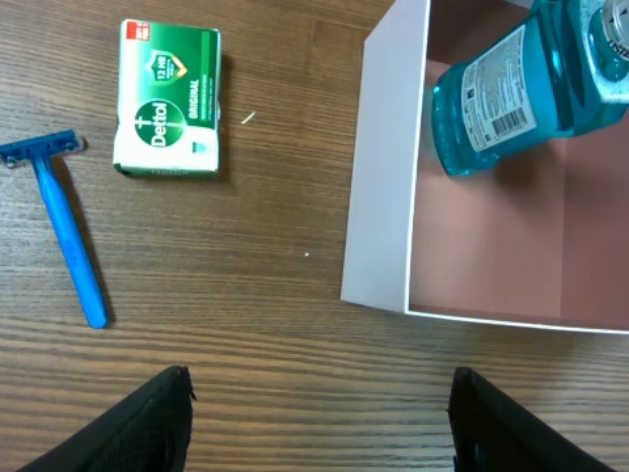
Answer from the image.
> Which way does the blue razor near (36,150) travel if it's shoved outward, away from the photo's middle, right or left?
left
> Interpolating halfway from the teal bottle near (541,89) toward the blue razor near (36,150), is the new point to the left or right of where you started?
left
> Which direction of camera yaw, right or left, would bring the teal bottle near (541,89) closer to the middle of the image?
right
